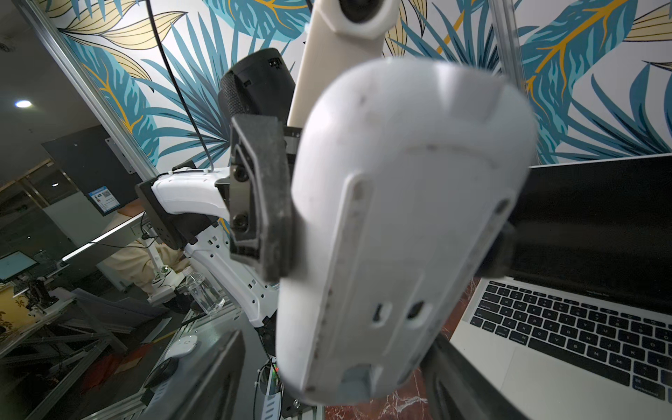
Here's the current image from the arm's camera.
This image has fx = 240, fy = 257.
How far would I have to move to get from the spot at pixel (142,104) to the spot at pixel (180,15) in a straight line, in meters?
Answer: 0.248 m
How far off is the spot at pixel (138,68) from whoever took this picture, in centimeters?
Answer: 62.9 cm
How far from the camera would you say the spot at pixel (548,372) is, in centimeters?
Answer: 31.4 cm
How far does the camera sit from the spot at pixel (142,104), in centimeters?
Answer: 66.4 cm
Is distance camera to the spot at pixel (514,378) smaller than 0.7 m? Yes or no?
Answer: Yes
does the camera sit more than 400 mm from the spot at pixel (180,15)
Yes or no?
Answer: Yes
